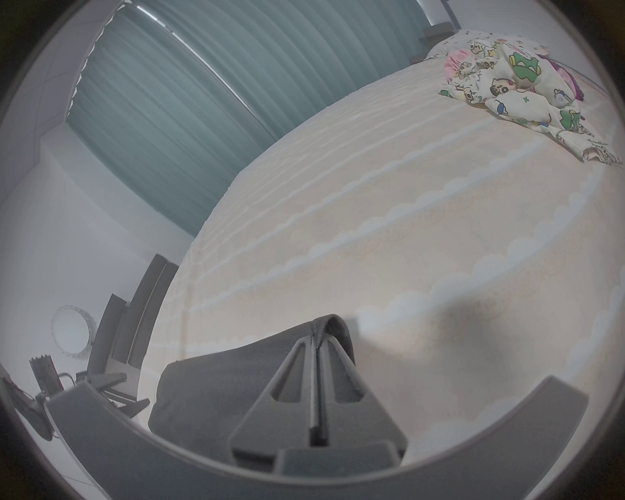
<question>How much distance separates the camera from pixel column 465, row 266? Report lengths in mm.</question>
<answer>81 mm</answer>
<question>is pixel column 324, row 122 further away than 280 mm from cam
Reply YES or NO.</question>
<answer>YES</answer>
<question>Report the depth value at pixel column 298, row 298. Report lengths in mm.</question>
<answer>145 mm</answer>
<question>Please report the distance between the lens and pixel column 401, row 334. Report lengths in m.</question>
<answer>0.085 m</answer>
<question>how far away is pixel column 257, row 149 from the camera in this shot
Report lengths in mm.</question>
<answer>1326 mm</answer>
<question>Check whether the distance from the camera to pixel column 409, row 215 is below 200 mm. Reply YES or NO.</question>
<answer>YES</answer>
